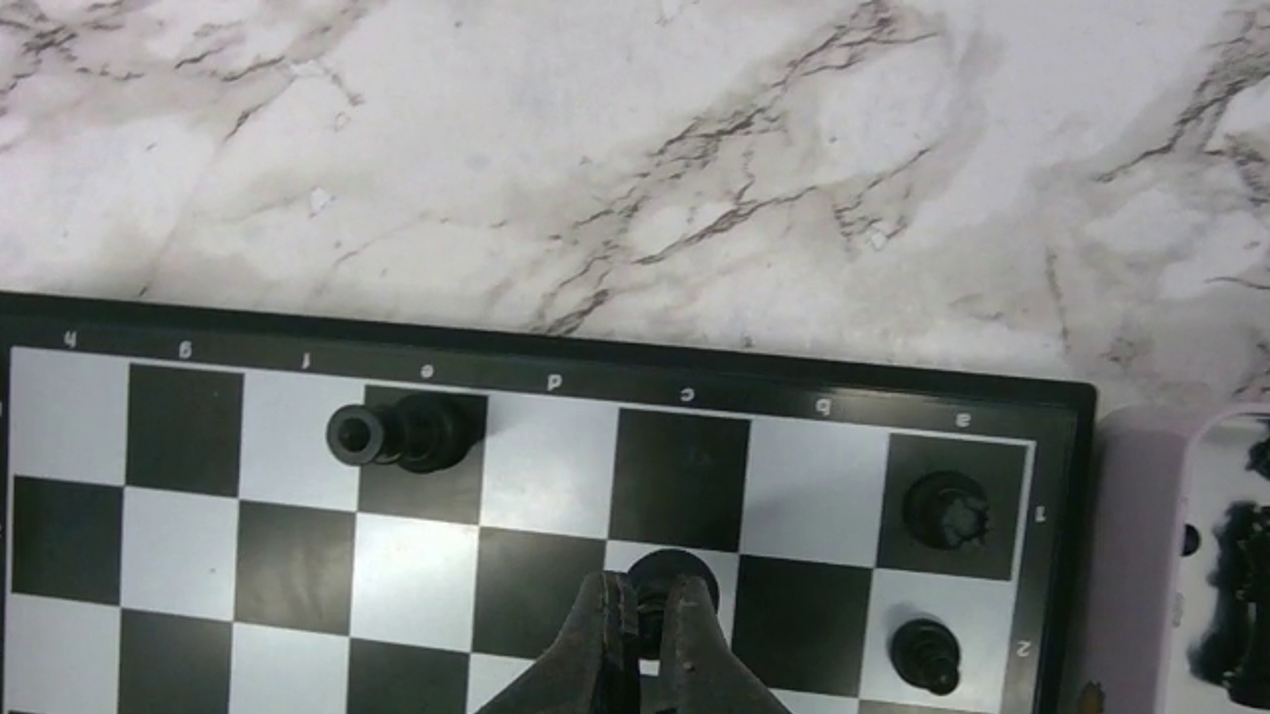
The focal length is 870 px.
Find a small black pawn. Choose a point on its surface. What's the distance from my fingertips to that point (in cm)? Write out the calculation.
Where the fingertips would meet: at (657, 594), depth ≈ 14.9 cm
Small black pawn: at (922, 647), depth ≈ 19.7 cm
Ahead = object depth - fingertip depth = 19.7 - 14.9 = 4.8 cm
Right of the fingertips ≈ 5.9 cm
Down from the fingertips ≈ 1.8 cm
Straight-line distance = sqrt(ahead^2 + right^2 + down^2) = sqrt(4.8^2 + 5.9^2 + 1.8^2) = 7.8 cm
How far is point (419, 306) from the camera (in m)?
0.23
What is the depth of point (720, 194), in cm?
21.5
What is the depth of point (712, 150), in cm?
21.5
